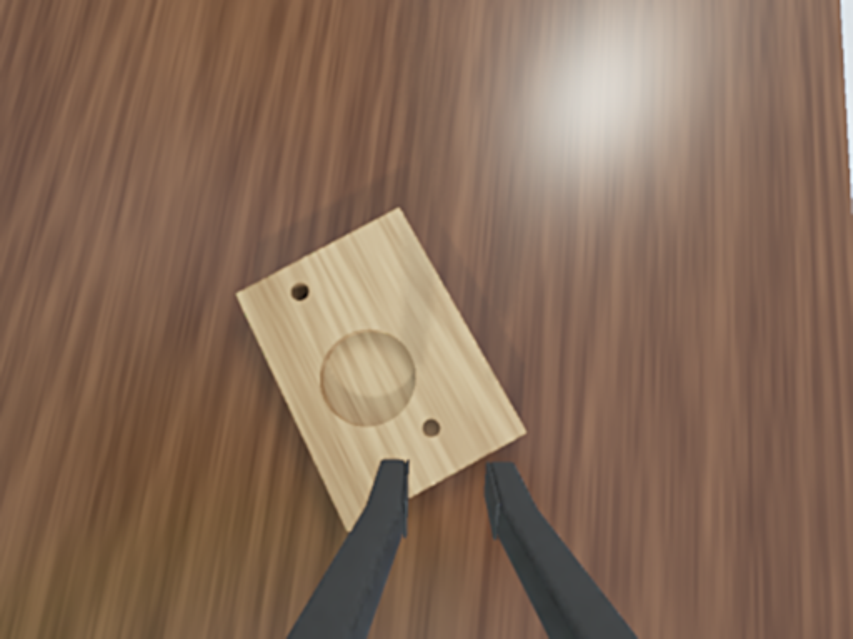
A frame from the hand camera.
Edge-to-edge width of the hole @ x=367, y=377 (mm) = 35
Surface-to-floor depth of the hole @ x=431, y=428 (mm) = 5
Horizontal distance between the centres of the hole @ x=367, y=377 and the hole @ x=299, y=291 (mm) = 41
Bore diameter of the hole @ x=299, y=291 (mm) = 7
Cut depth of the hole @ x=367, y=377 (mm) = 6
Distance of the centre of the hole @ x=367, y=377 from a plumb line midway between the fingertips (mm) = 42
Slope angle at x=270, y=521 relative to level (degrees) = 0
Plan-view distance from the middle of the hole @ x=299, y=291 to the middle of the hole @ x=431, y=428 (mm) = 70
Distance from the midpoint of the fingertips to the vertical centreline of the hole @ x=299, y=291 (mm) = 83
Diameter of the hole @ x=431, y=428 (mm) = 7
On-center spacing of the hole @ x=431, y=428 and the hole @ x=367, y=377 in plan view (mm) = 29
